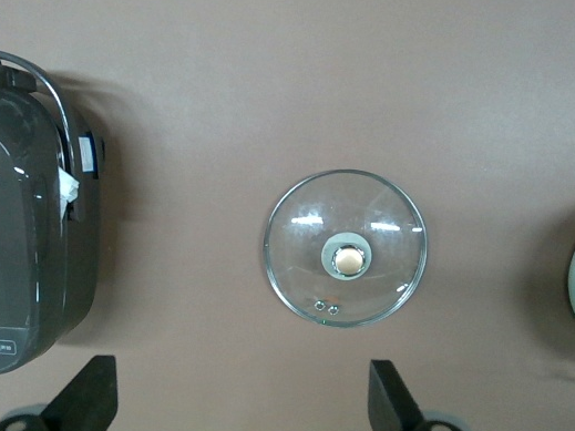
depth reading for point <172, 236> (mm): 644
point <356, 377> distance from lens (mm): 673
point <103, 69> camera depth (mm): 608
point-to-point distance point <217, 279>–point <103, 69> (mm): 350
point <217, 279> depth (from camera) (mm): 653
